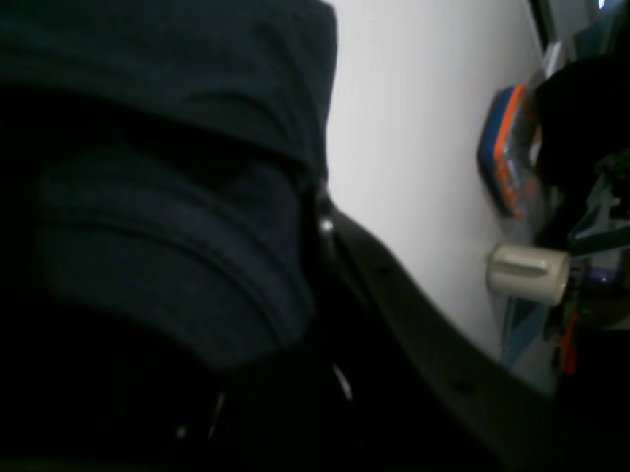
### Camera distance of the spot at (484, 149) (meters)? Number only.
0.506

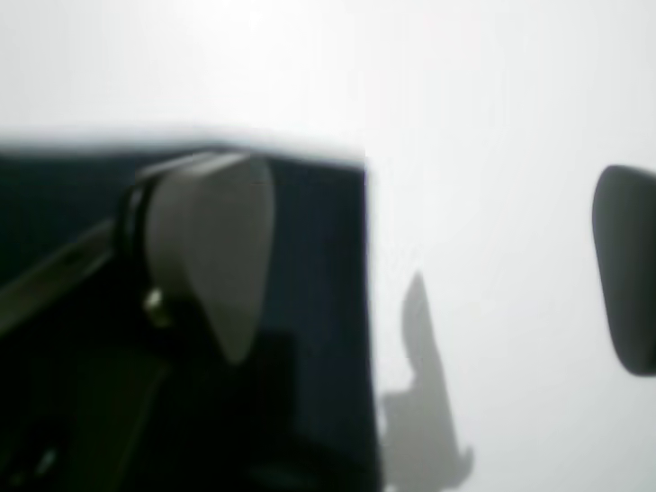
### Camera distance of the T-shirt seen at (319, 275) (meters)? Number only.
0.243

